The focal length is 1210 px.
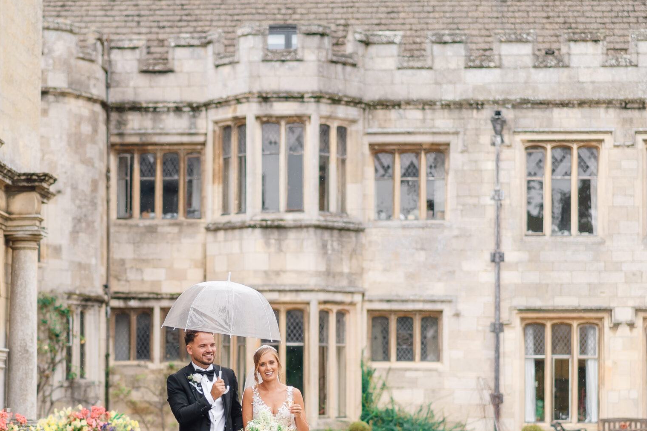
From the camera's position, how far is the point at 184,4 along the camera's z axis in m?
21.3

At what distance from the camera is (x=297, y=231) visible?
18.6 meters

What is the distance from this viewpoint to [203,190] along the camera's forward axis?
19.6m

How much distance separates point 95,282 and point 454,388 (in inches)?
234

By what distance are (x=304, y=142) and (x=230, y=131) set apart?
133 centimetres

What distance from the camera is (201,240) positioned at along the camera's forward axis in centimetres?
1955

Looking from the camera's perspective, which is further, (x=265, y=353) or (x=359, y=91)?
(x=359, y=91)

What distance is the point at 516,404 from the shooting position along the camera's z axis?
19071mm

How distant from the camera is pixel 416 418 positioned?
18.9 metres

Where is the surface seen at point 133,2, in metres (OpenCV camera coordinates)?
(-3.35, -3.76, 21.38)

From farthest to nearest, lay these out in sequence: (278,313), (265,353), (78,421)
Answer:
1. (278,313)
2. (78,421)
3. (265,353)

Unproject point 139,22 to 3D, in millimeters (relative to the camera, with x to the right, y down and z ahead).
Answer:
(-3181, -3339, 20926)

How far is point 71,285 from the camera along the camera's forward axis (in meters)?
18.5

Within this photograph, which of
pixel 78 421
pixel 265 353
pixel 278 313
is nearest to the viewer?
pixel 265 353

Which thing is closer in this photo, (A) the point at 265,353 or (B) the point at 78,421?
(A) the point at 265,353

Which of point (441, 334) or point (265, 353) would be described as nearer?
point (265, 353)

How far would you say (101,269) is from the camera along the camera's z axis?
1927cm

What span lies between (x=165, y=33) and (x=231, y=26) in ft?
3.76

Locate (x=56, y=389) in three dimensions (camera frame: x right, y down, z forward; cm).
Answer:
(-412, 267, 1837)

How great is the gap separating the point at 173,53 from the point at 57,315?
15.3 feet

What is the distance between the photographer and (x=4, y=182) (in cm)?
1139

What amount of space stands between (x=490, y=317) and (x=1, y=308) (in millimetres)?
9428

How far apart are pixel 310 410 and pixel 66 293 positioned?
13.6ft
